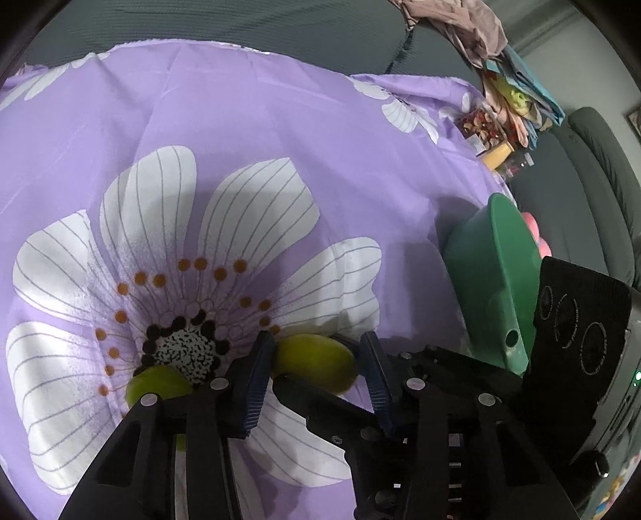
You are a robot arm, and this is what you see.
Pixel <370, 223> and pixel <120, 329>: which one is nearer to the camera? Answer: pixel <120, 329>
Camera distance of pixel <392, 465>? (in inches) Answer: around 2.5 in
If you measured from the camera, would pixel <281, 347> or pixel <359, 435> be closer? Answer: pixel <359, 435>
